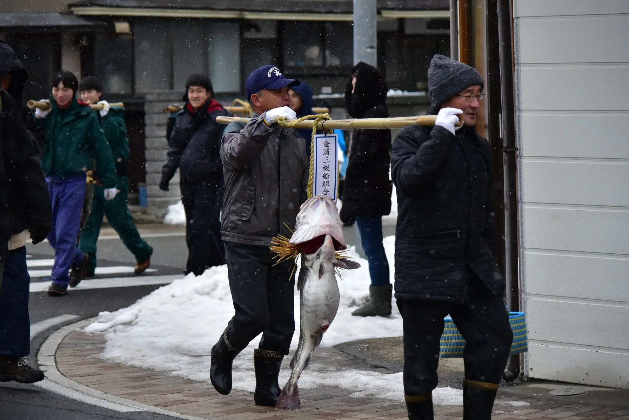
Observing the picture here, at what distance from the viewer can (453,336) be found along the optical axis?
36.5ft

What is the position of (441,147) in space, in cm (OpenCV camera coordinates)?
(58, -29, 961)

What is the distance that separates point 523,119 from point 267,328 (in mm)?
2501

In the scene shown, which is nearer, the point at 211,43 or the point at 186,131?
the point at 186,131

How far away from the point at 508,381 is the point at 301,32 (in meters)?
45.2

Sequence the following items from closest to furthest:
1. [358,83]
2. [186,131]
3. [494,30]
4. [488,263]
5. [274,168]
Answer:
1. [488,263]
2. [274,168]
3. [494,30]
4. [358,83]
5. [186,131]

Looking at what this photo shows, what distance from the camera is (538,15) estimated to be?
13430 millimetres

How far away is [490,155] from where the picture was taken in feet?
34.0

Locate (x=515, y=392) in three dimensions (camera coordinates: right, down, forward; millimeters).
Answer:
(1266, 1151, 13200)

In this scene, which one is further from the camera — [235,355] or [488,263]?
[235,355]

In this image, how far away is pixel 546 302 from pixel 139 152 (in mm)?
41928

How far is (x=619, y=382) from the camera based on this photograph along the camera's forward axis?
43.1 ft

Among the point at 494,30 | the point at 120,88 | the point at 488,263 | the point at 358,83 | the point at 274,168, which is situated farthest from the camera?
the point at 120,88

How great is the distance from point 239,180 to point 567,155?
243cm

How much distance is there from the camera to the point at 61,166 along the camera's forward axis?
21.4 meters

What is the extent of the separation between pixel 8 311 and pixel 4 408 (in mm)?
927

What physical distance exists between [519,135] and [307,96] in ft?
11.9

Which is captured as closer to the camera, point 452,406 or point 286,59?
point 452,406

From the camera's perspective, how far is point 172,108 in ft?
86.9

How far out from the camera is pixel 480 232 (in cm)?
1001

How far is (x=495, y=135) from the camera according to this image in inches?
575

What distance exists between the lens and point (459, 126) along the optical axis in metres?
9.80

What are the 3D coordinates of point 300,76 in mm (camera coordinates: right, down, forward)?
(-386, -3770, 59109)
